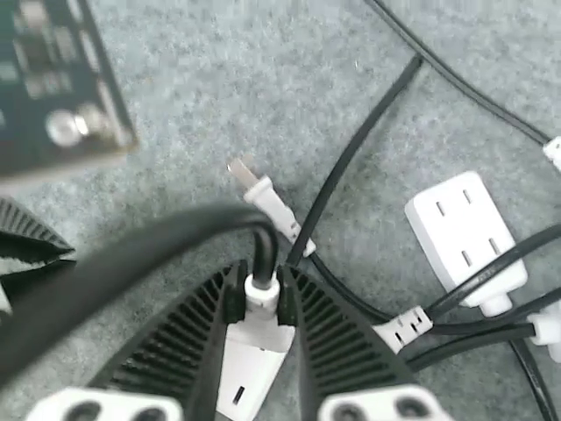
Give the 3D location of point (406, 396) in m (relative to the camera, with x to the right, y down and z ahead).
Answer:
(0.023, 0.036, 0.076)

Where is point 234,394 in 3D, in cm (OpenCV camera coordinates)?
(-2.2, 7.4, 16.0)

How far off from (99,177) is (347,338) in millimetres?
161

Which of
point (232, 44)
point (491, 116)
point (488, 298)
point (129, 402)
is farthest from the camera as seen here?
point (232, 44)

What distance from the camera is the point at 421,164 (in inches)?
7.51

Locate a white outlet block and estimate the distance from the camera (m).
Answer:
[248,374], 0.160 m

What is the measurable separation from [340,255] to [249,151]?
6.9 centimetres

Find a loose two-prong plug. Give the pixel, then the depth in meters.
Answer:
(266, 200), 0.172 meters

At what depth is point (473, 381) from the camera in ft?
0.538

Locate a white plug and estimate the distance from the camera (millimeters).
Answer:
(260, 294), 120 millimeters

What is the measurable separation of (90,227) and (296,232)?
10.2cm

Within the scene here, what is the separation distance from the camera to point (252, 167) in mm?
197

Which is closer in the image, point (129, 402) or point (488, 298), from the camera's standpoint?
point (129, 402)

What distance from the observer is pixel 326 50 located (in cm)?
21.2

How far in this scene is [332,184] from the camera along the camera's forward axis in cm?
18.8

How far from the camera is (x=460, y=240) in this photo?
0.525 feet

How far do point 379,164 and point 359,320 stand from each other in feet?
0.355

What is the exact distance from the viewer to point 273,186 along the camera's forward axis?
0.193 m

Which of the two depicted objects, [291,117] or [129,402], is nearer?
[129,402]

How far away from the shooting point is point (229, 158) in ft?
0.653
